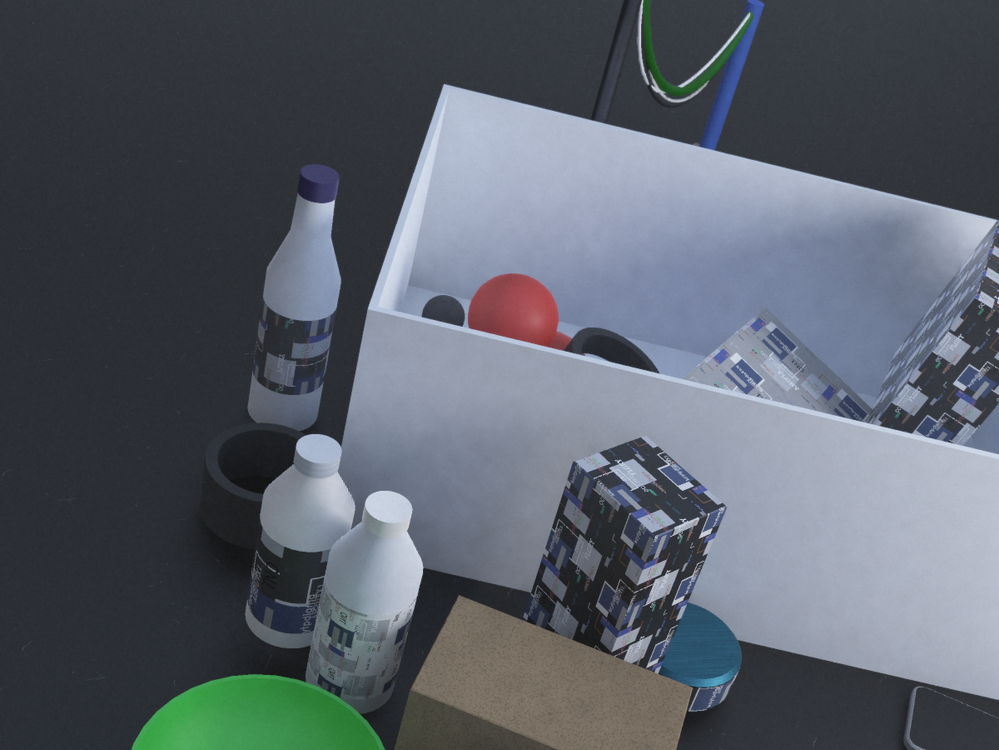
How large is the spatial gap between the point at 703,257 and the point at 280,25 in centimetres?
80.1

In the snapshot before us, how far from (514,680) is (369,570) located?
0.114m

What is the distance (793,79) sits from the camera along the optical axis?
2.096m

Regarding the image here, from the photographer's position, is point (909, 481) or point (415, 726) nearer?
point (415, 726)

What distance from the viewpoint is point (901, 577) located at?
1.007m

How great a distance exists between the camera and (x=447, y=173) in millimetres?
1294

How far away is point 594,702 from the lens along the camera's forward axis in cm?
84.5

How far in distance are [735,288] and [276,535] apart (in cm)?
60.9

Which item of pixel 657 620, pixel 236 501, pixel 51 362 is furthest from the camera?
pixel 51 362

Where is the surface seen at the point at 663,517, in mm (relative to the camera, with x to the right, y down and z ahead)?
(103, 89, 852)

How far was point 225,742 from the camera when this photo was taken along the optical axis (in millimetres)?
863

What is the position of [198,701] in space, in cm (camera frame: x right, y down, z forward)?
(-19.0, 20.6, 85.4)

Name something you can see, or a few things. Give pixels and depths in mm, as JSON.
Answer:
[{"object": "ball", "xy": [444, 310], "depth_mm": 1230}, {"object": "bottle", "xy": [297, 543], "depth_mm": 895}]

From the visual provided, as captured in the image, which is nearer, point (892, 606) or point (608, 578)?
point (608, 578)

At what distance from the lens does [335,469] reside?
0.890 m

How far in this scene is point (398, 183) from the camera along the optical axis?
154.3 centimetres

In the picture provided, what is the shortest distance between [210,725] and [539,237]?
2.050 ft

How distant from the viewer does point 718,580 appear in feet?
3.366
